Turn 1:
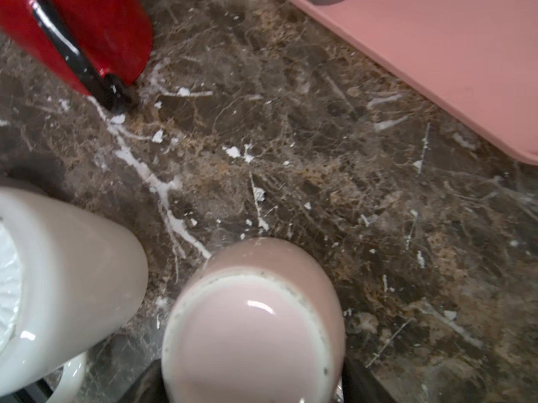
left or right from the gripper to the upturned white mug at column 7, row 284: Left.
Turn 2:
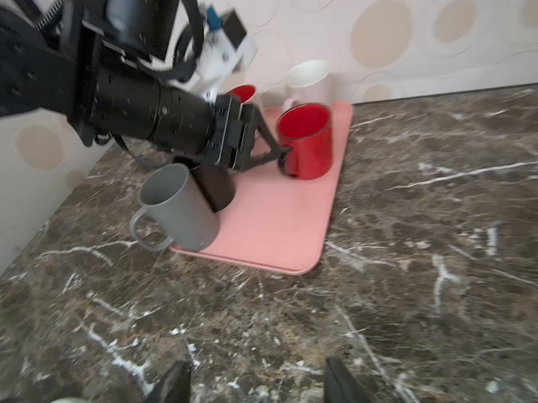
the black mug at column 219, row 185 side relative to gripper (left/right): Left.
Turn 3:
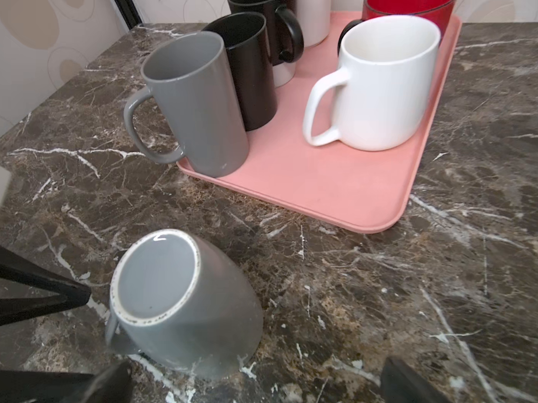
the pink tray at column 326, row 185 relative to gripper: Right 7.7 cm, up 0.1 cm and forward 19.7 cm.
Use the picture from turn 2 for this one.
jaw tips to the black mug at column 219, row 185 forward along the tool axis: 36.0 cm.
